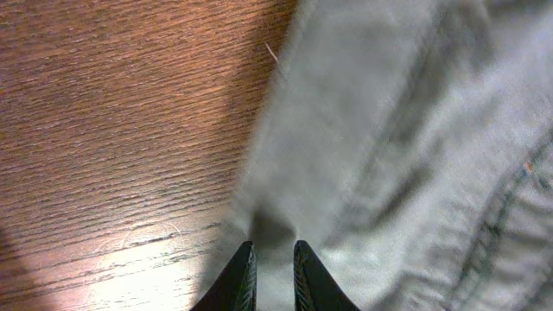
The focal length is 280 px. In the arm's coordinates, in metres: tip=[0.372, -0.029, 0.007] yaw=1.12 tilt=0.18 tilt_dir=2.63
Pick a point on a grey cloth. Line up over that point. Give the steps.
Grey cloth: at (398, 174)
Where the gripper would land: (275, 231)
Gap right in the picture ~ 0.046 m
Gap up in the picture ~ 0.024 m
Picture right, in the arm's axes = (cos(yaw), sin(yaw)) = (cos(1.12), sin(1.12)) = (0.436, 0.900)
Picture up, in the arm's axes = (-sin(yaw), cos(yaw)) = (-0.900, 0.436)
Move = gap right * picture right + gap up * picture up = 0.046 * (0.436, 0.900) + 0.024 * (-0.900, 0.436) = (-0.002, 0.052) m
Target = tip + move = (0.372, -0.029) + (-0.002, 0.052) = (0.370, 0.023) m
Length of the move = sqrt((-0.002)**2 + 0.052**2) = 0.052 m
Already lined up (within 0.02 m)? 0.052 >= 0.02, so no
